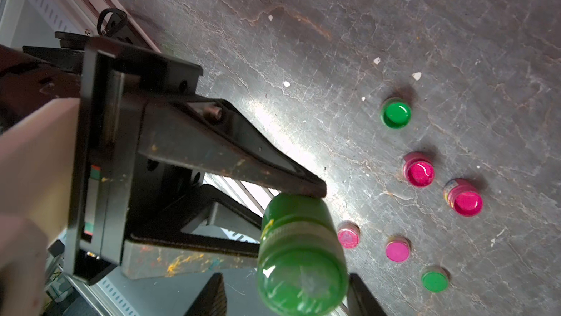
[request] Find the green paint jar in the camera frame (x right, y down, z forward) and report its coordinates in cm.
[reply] [0.3, 2.4, 9.5]
